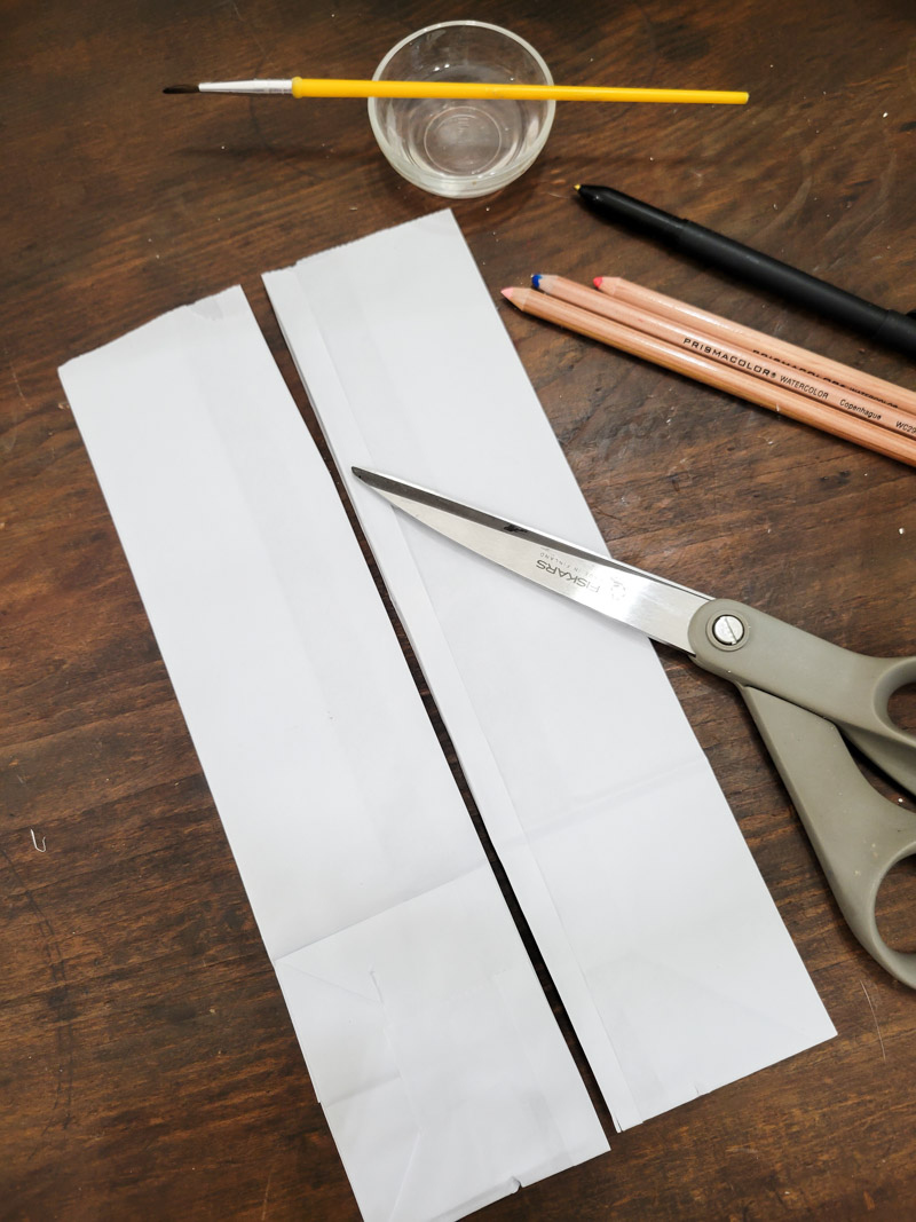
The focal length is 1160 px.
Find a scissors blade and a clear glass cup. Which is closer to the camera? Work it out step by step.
Scissors blade: pixel (553, 562), depth ≈ 33.1 cm
Clear glass cup: pixel (455, 124), depth ≈ 36.6 cm
Comparison: 33.1 < 36.6
Answer: scissors blade
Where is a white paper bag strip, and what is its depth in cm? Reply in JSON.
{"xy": [545, 682], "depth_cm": 33.7}
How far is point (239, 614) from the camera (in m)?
0.344
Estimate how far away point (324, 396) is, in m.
0.351
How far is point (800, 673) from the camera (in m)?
0.318
